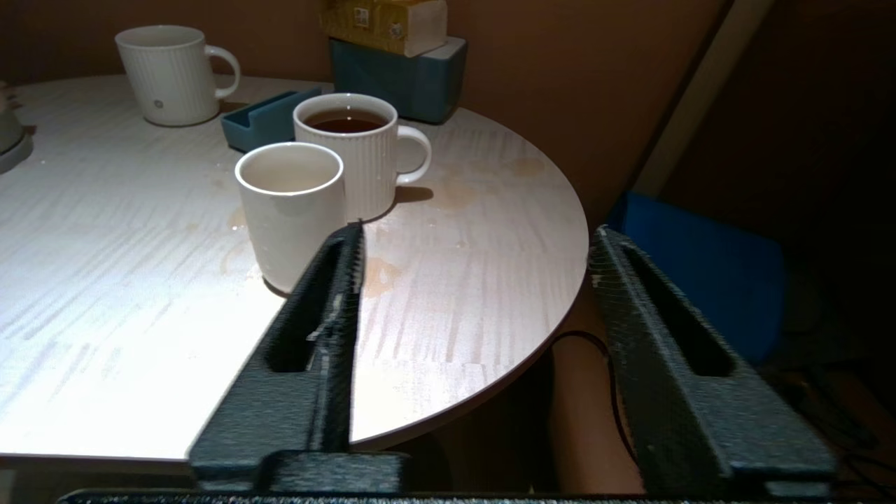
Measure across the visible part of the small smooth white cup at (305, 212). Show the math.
True size: about 6.9 cm
Edge pixels: (247, 226), (344, 203)
Apparent size = sqrt((344 - 247)^2 + (226 - 203)^2) = 100 px
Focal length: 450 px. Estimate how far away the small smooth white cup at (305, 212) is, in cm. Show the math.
Distance from the camera = focal length * true size / apparent size = 450 * 6.9 / 100 = 31.1 cm
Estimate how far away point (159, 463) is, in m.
0.254
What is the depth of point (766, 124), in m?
0.703
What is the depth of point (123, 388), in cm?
28.6
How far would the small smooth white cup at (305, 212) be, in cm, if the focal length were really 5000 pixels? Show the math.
Distance from the camera = focal length * true size / apparent size = 5000 * 6.9 / 100 = 345.0 cm
